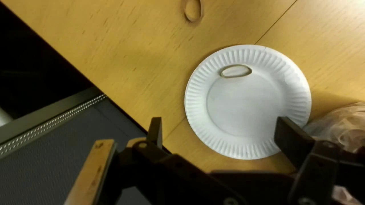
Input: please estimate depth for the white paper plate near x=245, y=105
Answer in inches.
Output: Around 16.2 inches
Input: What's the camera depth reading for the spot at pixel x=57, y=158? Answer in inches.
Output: Around 16.7 inches
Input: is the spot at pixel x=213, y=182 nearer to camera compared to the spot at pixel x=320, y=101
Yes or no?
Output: Yes
